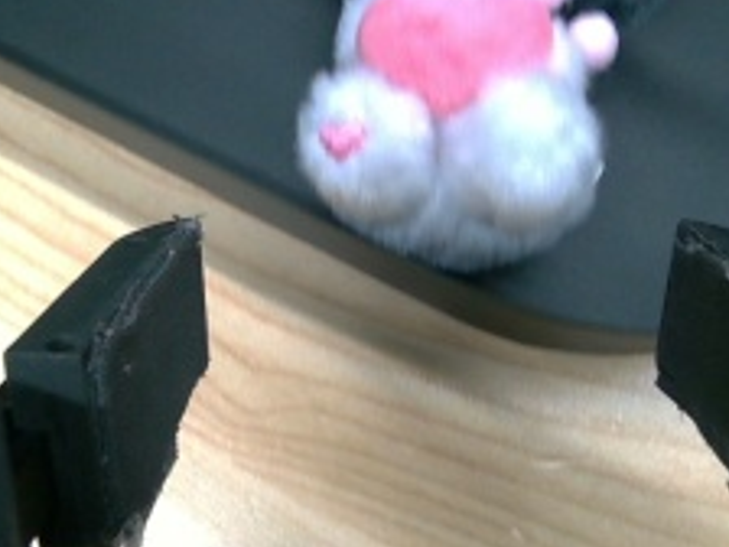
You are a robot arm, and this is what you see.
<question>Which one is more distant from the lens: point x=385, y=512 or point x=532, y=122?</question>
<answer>point x=385, y=512</answer>
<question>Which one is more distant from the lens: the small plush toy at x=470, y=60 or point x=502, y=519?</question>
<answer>point x=502, y=519</answer>
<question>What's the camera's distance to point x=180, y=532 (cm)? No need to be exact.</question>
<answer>14</answer>
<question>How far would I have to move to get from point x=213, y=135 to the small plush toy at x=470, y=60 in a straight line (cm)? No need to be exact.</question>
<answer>7</answer>
